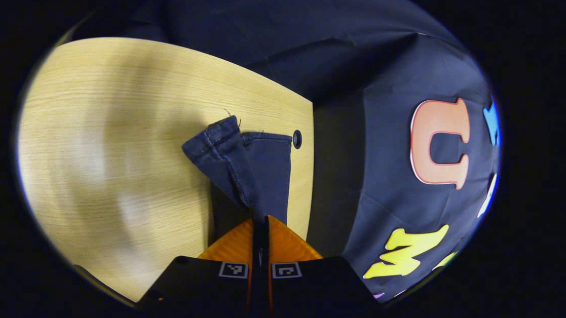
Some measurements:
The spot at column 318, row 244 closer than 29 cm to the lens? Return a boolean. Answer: false
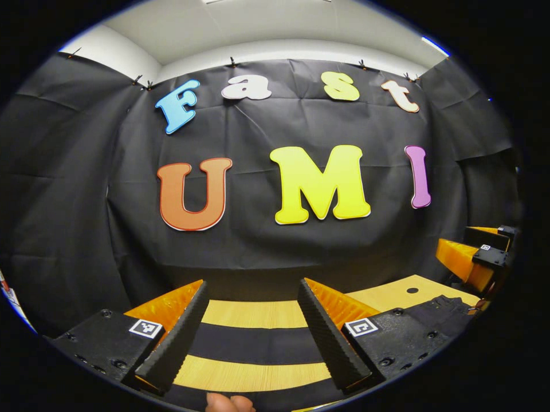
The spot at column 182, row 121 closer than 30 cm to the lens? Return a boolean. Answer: false
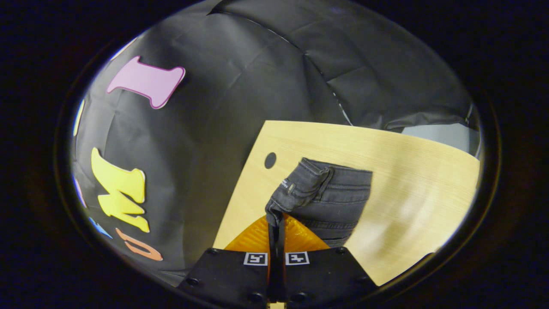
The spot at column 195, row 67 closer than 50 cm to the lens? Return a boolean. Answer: true
